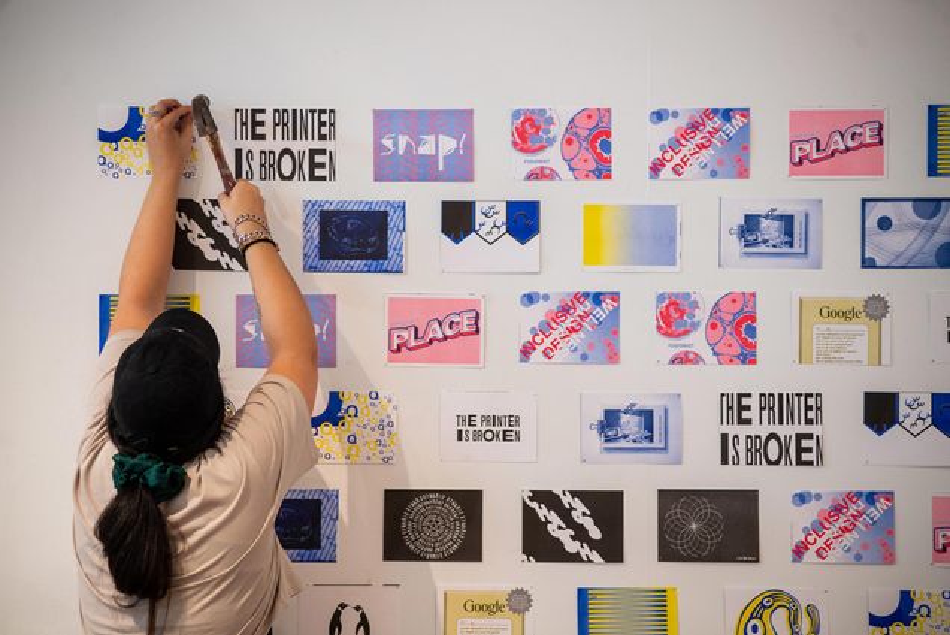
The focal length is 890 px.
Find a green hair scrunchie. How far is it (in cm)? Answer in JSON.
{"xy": [148, 474], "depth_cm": 137.6}
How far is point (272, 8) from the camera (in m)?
1.876
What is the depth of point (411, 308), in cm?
187.8
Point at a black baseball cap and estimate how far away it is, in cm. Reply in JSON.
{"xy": [169, 389], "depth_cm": 137.8}
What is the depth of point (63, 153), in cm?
189.6
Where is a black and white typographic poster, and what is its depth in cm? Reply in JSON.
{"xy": [284, 144], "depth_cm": 188.0}
